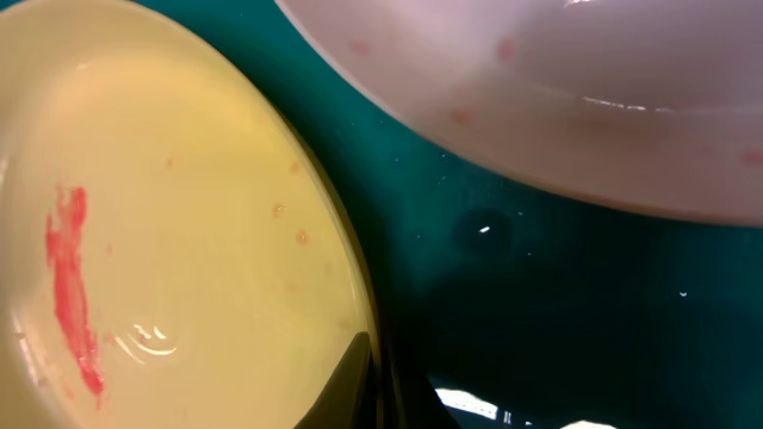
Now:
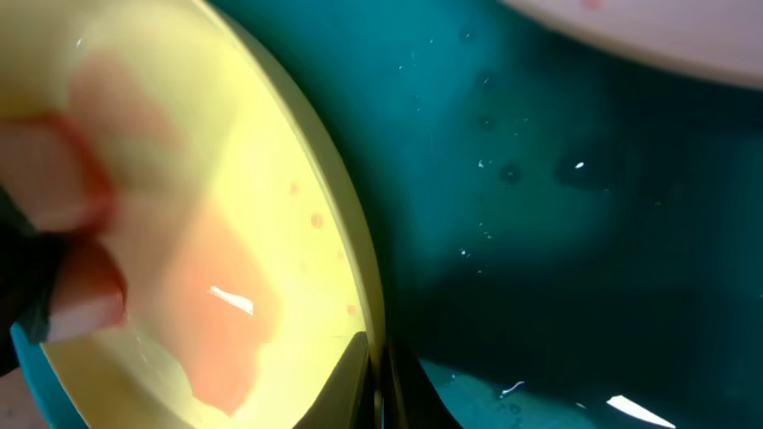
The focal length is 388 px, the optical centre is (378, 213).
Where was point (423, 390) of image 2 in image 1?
on the gripper
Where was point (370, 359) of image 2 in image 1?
on the gripper
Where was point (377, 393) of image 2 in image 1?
on the gripper
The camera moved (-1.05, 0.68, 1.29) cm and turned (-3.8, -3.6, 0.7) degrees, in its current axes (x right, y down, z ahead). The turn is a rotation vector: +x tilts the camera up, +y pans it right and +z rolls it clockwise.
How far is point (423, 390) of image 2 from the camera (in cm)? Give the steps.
Same point in image 1: it moves with the camera, so can't triangulate
Estimated depth: about 6.4 cm
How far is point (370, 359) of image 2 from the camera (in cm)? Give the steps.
Same point in image 1: it moves with the camera, so can't triangulate
Estimated depth: about 8.2 cm
